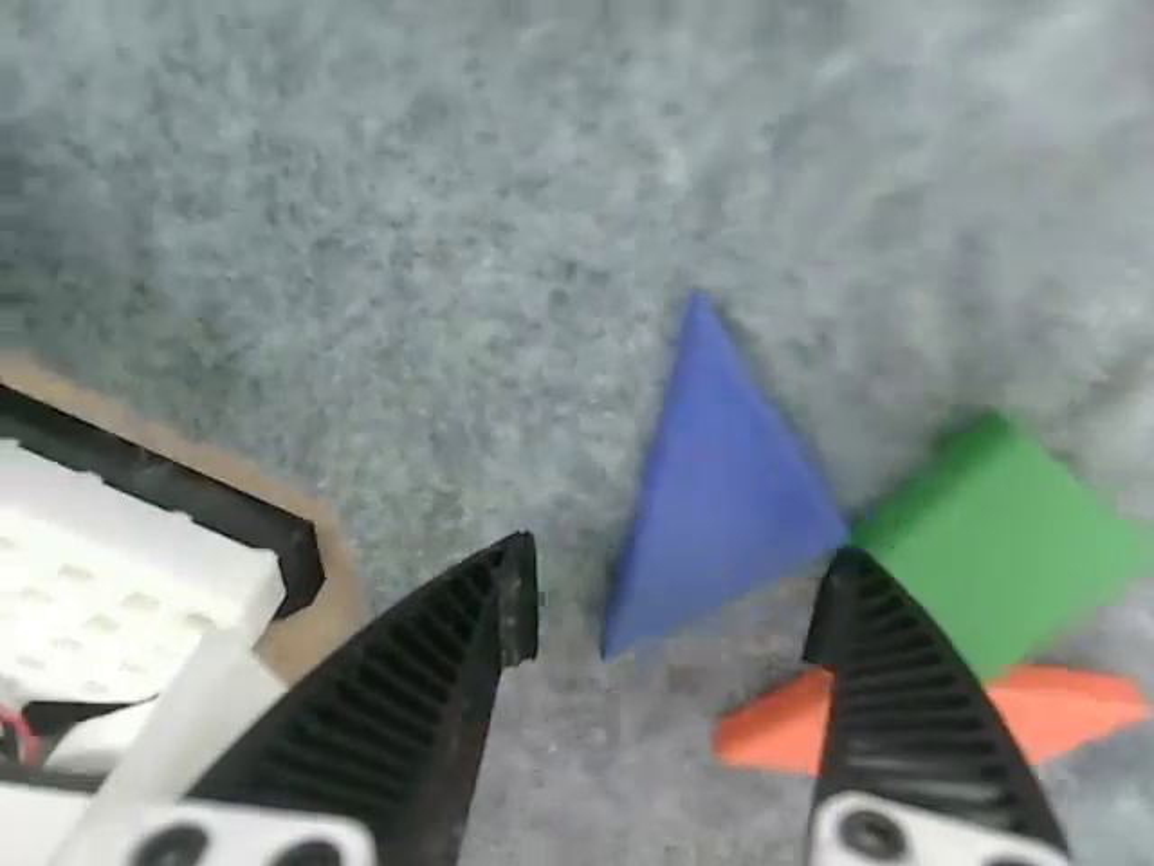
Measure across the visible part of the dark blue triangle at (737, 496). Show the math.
Actual size ≈ 3.4 cm
Edges: (646, 472), (846, 526)
Apparent size = √((846 - 646)² + (526 - 472)²) = 207 px
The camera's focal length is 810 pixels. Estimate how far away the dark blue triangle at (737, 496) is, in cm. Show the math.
Distance = focal length · actual size / apparent size = 810 · 3.4 / 207 = 13.3 cm
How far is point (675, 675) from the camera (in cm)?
15.1
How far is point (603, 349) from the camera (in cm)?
12.3
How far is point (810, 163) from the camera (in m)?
0.11
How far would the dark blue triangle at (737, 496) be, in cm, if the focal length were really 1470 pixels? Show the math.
Distance = focal length · actual size / apparent size = 1470 · 3.4 / 207 = 24.1 cm
